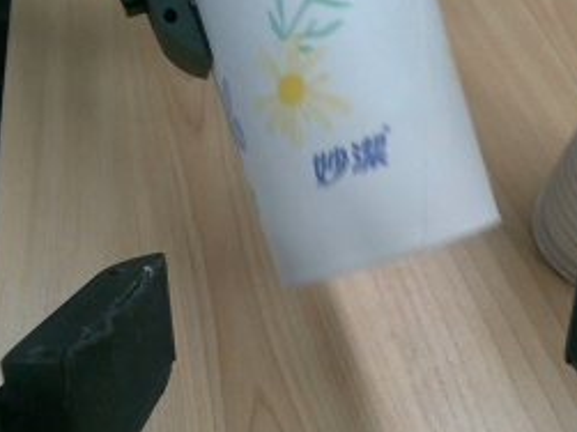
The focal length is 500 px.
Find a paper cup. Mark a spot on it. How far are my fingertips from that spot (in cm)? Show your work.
Where the fingertips would meet: pixel (365, 279), depth: about 11.2 cm
Paper cup: pixel (339, 79), depth: about 9.5 cm
Ahead = object depth - fingertip depth = 9.5 - 11.2 = -1.7 cm
Right of the fingertips: about -0.6 cm
Down from the fingertips: about -3.9 cm
Straight-line distance = sqrt(ahead^2 + right^2 + down^2) = sqrt((-1.7)^2 + (-0.6)^2 + (-3.9)^2) = 4.3 cm
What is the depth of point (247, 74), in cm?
10.1
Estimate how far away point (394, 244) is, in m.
0.100
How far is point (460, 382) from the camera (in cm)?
18.6
